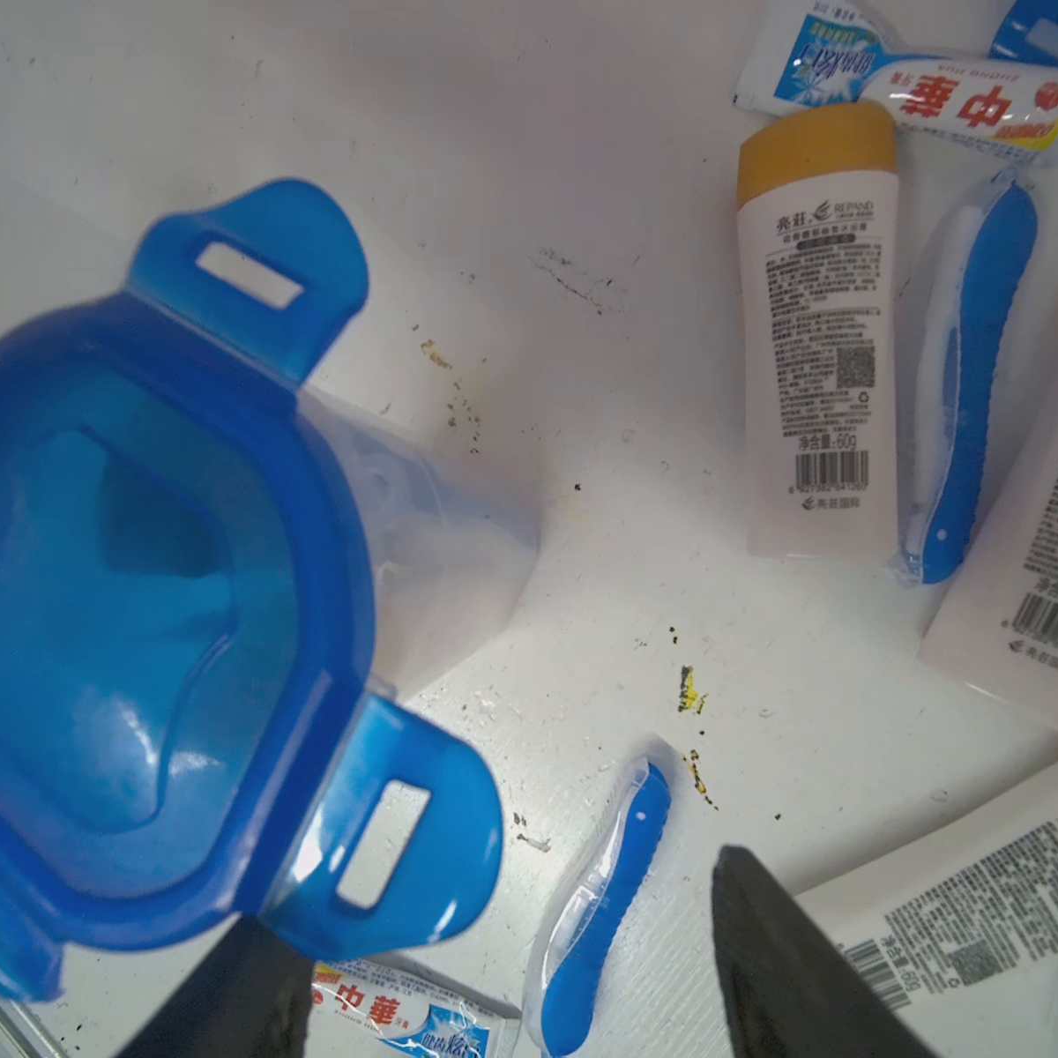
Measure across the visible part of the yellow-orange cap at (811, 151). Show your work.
Actual size ≈ 1.9 cm
Opposite edges: (803, 111), (817, 176)
Size in the image = √((817 − 803)² + (176 − 111)²) = 66 px
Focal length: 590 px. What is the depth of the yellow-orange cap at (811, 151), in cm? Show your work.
Distance = focal length × actual size ÷ size in the image = 590 × 1.9 ÷ 66 = 17.0 cm
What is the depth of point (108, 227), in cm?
26.6
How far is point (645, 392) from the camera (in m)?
0.203
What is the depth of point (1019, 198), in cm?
16.6
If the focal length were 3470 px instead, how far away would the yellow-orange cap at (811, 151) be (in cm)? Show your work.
Distance = focal length × actual size ÷ size in the image = 3470 × 1.9 ÷ 66 = 99.9 cm
